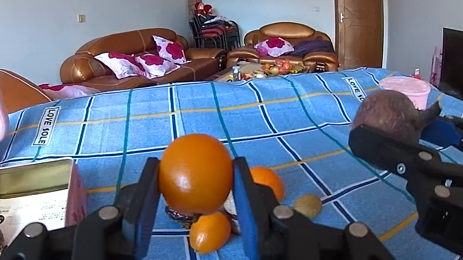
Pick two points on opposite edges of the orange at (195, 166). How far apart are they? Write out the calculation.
Actual span ≈ 3.6 cm
Edge pixels: (195, 134), (195, 214)
Span in pixels = 214 - 134 = 80 px
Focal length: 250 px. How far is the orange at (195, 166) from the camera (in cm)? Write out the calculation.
Distance from the camera = focal length × actual span / span in pixels = 250 × 3.6 / 80 = 11.2 cm
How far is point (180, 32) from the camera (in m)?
4.189
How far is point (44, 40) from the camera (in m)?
2.151
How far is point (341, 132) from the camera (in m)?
0.356
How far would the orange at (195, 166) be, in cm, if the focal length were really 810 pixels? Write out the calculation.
Distance from the camera = focal length × actual span / span in pixels = 810 × 3.6 / 80 = 36.5 cm
